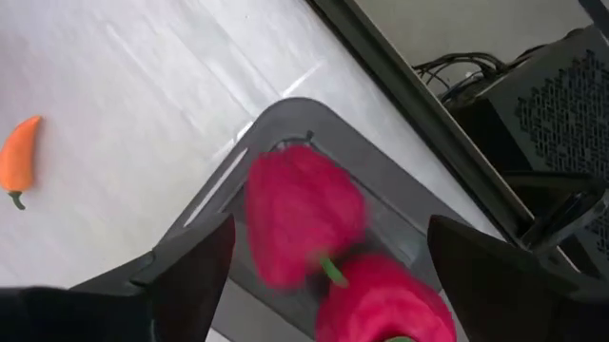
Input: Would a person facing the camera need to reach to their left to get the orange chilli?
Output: no
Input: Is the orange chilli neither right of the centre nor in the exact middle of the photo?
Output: yes
